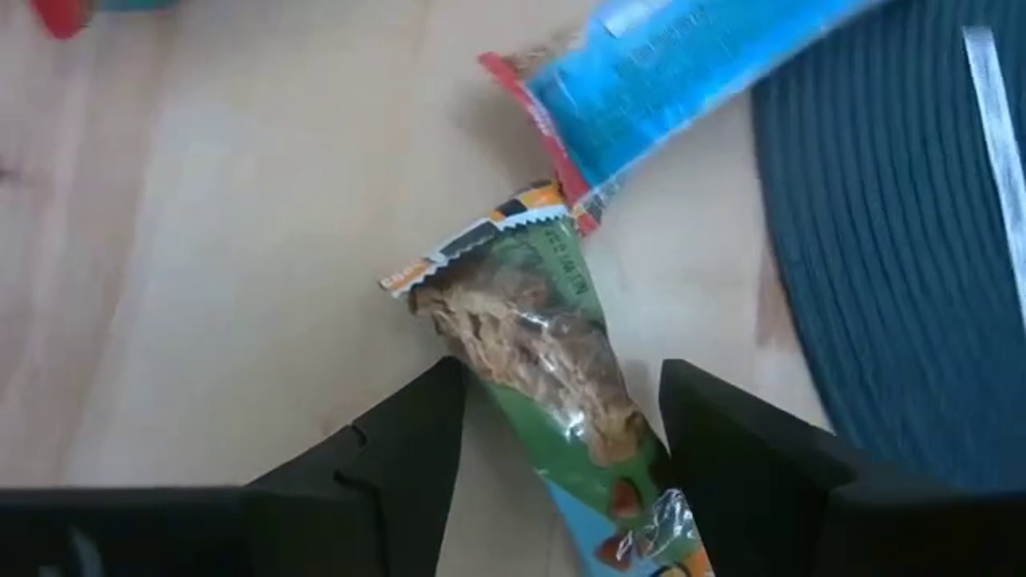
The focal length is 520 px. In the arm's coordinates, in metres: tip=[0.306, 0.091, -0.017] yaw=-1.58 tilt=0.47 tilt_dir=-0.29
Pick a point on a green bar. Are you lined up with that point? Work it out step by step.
Green bar: at (545, 347)
Spot straight below the gripper: (566, 379)
Error right in the image ≈ -0.008 m
Error up in the image ≈ 0.008 m
Image right, in the arm's axes = (cos(yaw), sin(yaw)) = (cos(-1.58), sin(-1.58)) = (-0.009, -1.000)
Image up, in the arm's axes = (-sin(yaw), cos(yaw)) = (1.000, -0.009)
Move = error right × image right + error up × image up = -0.008 × (-0.009, -1.000) + 0.008 × (1.000, -0.009) = (0.008, 0.008) m
Goal = tip + move = (0.306, 0.091) + (0.008, 0.008) = (0.314, 0.099) m
Length of the move = √(0.008² + 0.008²) = 0.011 m
Lined up (within 0.02 m)? 0.011 < 0.02, so yes
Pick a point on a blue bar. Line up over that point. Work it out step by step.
Blue bar: at (690, 64)
Spot straight below the gripper: (566, 379)
Error right in the image ≈ 0.022 m
Error up in the image ≈ 0.064 m
Image right, in the arm's axes = (cos(yaw), sin(yaw)) = (cos(-1.58), sin(-1.58)) = (-0.009, -1.000)
Image up, in the arm's axes = (-sin(yaw), cos(yaw)) = (1.000, -0.009)
Move = error right × image right + error up × image up = 0.022 × (-0.009, -1.000) + 0.064 × (1.000, -0.009) = (0.064, -0.023) m
Goal = tip + move = (0.306, 0.091) + (0.064, -0.023) = (0.370, 0.068) m
Length of the move = √(0.064² + (-0.023)²) = 0.068 m
Already lined up (within 0.02 m)? 0.068 ≥ 0.02, so no
